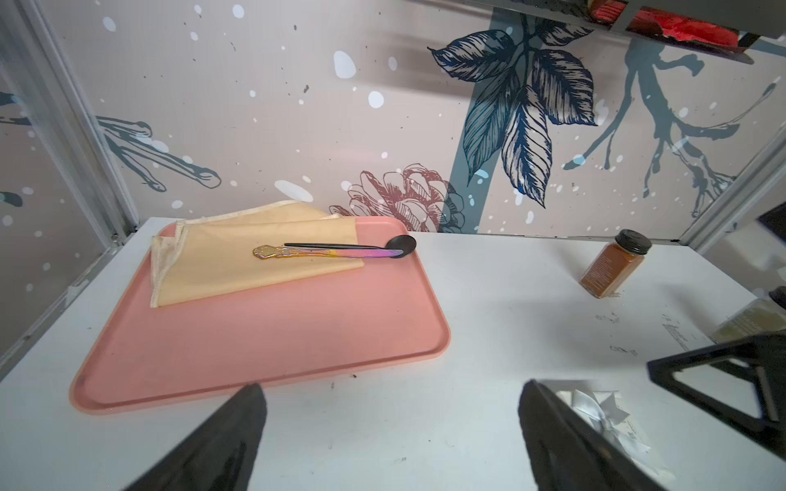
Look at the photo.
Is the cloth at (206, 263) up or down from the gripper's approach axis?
down
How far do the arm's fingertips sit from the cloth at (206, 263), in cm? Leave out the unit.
37.3
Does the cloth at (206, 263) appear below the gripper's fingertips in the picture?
no
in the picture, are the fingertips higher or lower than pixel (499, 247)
lower
